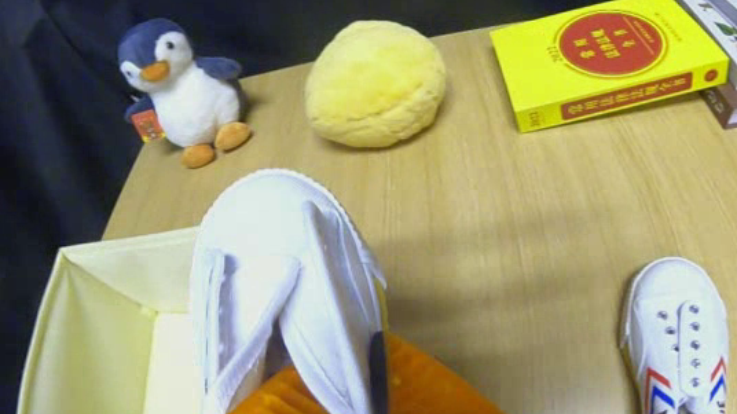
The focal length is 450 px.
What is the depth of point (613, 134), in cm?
43.8
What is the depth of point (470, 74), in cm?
56.8
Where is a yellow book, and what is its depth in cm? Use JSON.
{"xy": [608, 57], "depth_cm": 44.7}
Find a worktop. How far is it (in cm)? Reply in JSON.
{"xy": [567, 218], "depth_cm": 39.1}
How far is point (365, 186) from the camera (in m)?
0.489
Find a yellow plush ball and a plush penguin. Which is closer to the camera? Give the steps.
Yellow plush ball: at (376, 83), depth ≈ 45.4 cm
Plush penguin: at (182, 91), depth ≈ 54.0 cm
Comparison: 45.4 < 54.0
Closer: yellow plush ball
